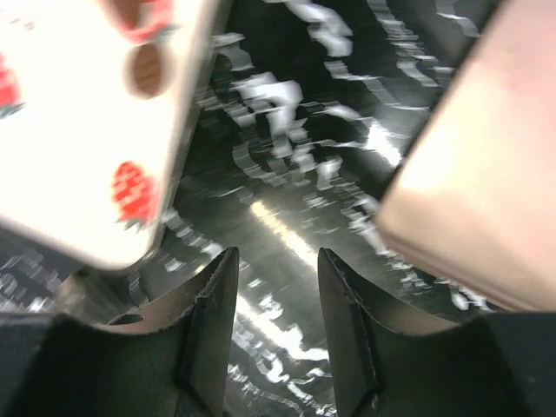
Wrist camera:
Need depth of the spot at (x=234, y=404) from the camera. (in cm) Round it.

The distance from the camera to the spot at (x=234, y=404) is 34 centimetres.

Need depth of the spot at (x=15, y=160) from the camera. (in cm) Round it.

The distance from the camera to the spot at (x=15, y=160) is 28 centimetres.

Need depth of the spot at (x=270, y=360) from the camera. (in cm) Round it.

The distance from the camera to the spot at (x=270, y=360) is 31 centimetres.

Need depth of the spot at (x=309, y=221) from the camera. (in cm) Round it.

The distance from the camera to the spot at (x=309, y=221) is 26 centimetres.

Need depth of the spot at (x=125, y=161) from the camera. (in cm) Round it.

The distance from the camera to the spot at (x=125, y=161) is 26 centimetres.

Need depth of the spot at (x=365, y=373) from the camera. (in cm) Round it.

The distance from the camera to the spot at (x=365, y=373) is 7 centimetres.

